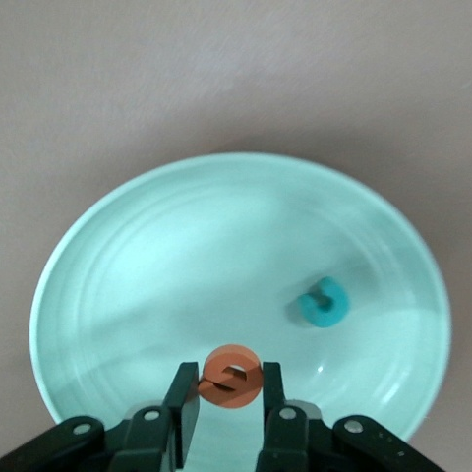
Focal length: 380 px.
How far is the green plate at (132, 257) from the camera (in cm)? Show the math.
Physical span: about 18.3 cm
Opposite edges: (37, 285), (447, 300)
Span in the image = sqrt((447 - 37)^2 + (300 - 285)^2) = 410 px
Distance = focal length * physical span / span in the image = 380 * 18.3 / 410 = 17.0 cm
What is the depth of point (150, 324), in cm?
19.1
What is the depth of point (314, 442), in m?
0.110
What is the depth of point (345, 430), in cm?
10.7
